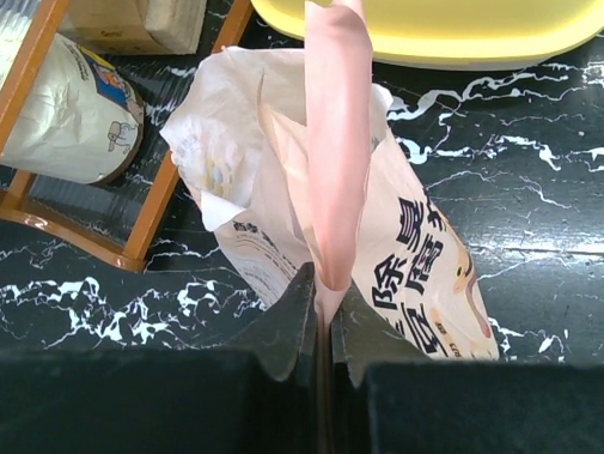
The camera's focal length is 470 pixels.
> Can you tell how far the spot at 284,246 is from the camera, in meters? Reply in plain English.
The spot at 284,246 sits 0.155 m from the camera.
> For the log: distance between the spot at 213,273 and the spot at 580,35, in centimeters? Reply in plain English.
The estimated distance from the spot at 580,35 to the spot at 213,273 is 34.2 cm.
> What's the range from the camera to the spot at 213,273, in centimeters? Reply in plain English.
The range from the camera to the spot at 213,273 is 43.6 cm.
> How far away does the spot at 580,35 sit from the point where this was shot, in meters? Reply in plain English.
The spot at 580,35 lies at roughly 0.277 m from the camera.
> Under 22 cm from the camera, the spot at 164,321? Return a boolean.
false
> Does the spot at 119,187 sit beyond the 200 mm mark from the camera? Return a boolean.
true
